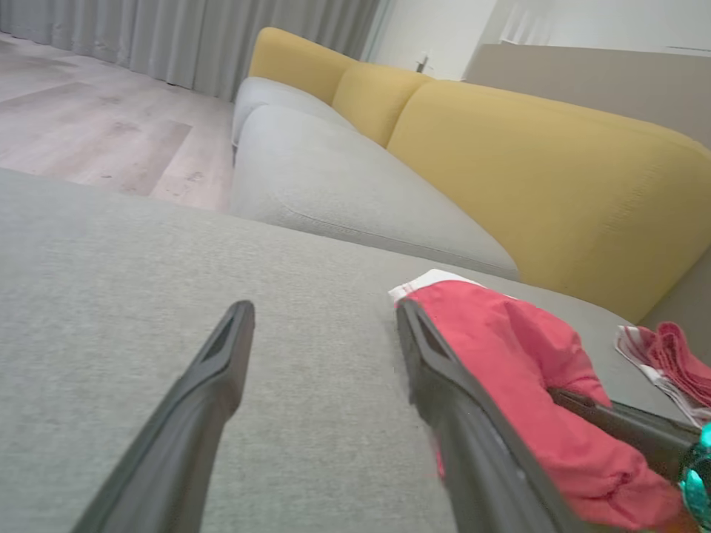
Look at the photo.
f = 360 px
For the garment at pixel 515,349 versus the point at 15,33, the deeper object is the point at 15,33.
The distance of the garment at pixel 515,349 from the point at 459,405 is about 19.4 centimetres.
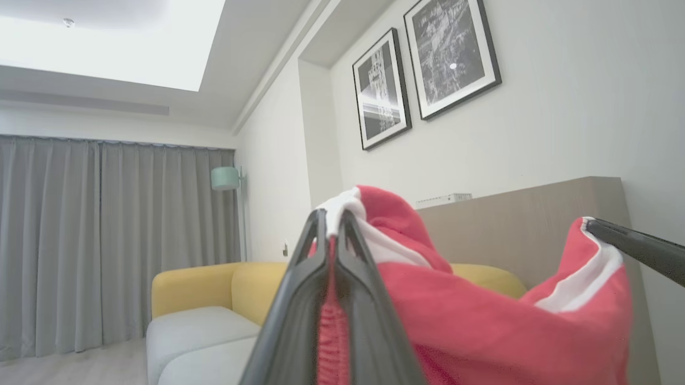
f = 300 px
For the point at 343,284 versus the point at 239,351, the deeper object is the point at 239,351.
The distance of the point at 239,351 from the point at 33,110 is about 330.8 centimetres.
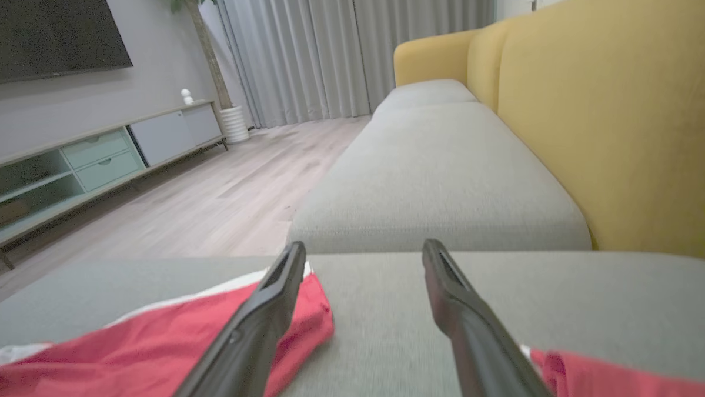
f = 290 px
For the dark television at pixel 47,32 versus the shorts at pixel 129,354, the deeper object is the dark television.
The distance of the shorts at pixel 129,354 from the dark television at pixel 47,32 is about 263.0 centimetres.
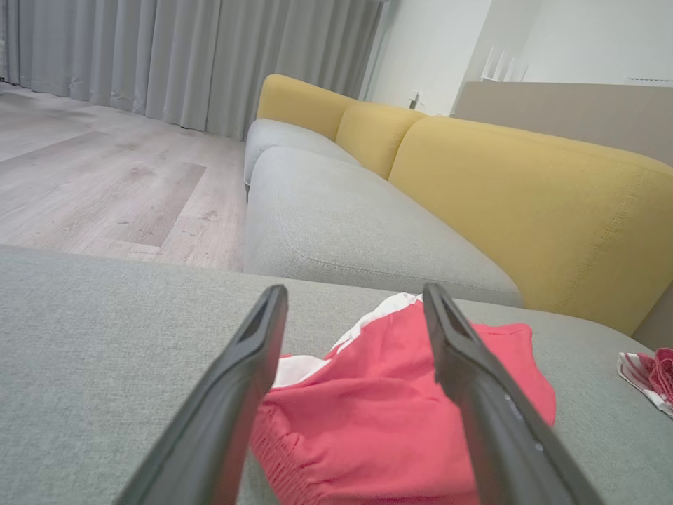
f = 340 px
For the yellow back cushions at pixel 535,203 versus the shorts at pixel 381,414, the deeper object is the yellow back cushions.
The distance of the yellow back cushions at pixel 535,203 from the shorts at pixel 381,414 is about 80.1 centimetres.
